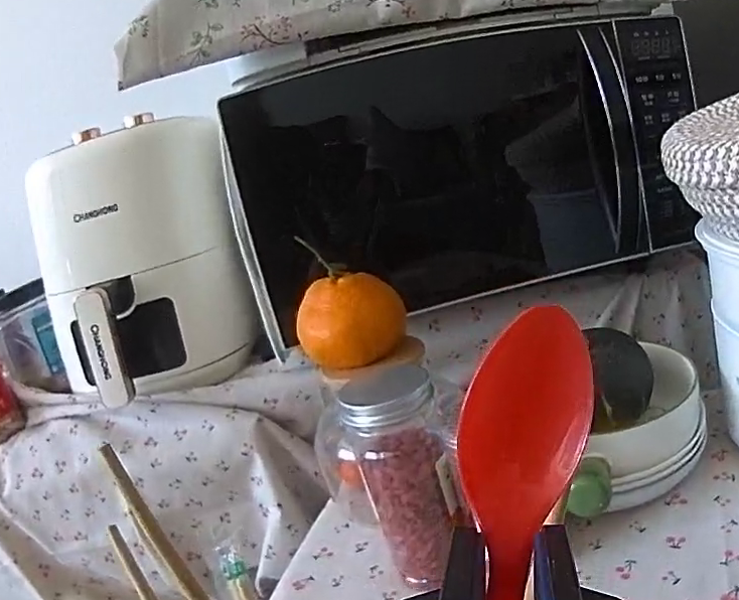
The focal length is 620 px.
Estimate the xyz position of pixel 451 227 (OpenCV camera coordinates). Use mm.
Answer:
(73, -67, 564)

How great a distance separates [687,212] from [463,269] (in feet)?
0.768

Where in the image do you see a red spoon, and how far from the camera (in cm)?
(525, 425), 11.9 cm

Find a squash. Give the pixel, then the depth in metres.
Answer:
(625, 375), 0.409 metres

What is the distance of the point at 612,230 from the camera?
1.867 feet

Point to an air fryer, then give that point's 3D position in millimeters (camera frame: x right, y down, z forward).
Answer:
[137, 264], at (-238, -41, 604)

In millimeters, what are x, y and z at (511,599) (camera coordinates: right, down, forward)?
(25, 55, 103)

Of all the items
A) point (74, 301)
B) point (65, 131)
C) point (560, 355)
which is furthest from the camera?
point (65, 131)

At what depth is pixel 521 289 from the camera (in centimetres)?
61.9

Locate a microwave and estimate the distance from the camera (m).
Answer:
[459,183], 0.553 m

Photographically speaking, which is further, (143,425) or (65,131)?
(65,131)

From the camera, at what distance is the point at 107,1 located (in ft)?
2.674

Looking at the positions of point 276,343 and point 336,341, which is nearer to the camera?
point 336,341

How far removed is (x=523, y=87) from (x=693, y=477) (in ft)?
1.205

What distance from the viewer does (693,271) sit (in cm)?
62.3

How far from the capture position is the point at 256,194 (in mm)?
538

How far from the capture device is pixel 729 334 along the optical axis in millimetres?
379

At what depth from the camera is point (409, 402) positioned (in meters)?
0.350

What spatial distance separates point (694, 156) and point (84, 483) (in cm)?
63.0

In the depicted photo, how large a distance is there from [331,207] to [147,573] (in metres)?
0.427

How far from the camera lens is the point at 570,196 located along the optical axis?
0.562 m
